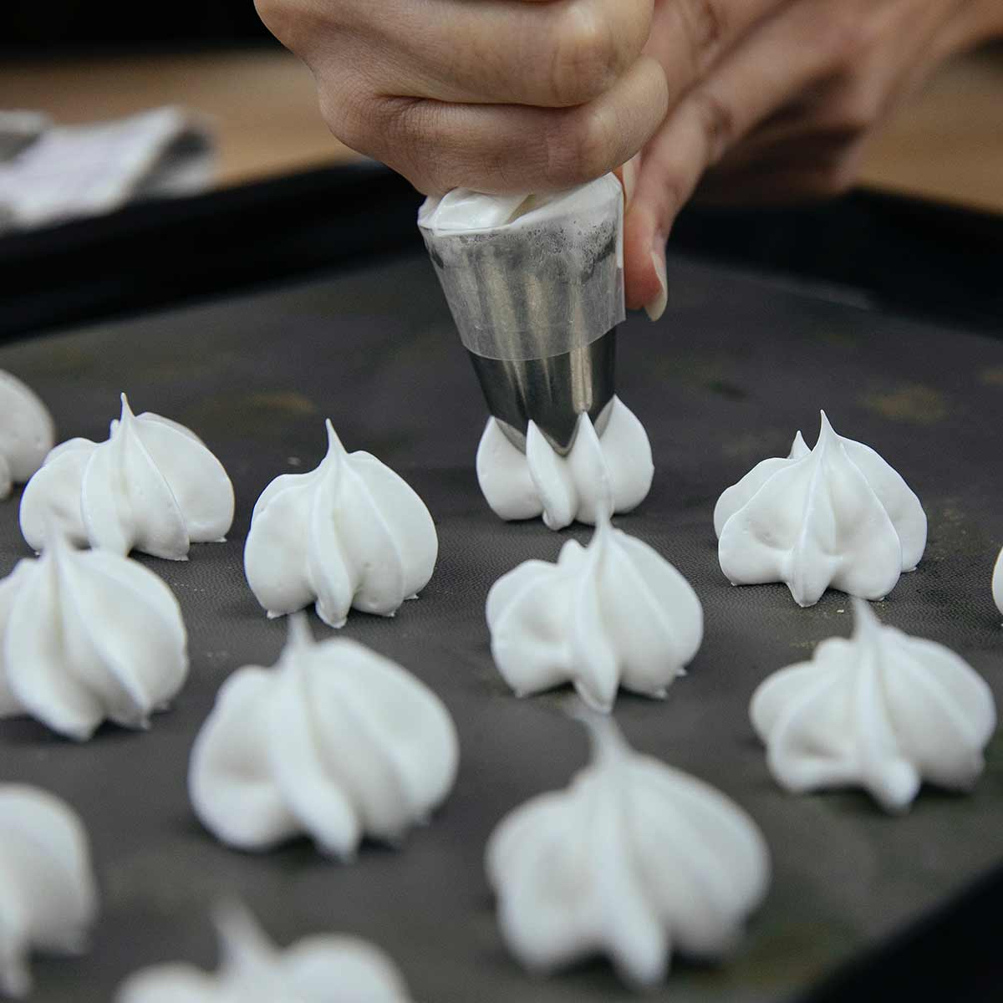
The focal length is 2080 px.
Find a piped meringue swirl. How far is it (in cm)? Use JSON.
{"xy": [625, 868], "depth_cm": 34.1}
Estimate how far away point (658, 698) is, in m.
0.405
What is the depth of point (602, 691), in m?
0.399
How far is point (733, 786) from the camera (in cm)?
37.9
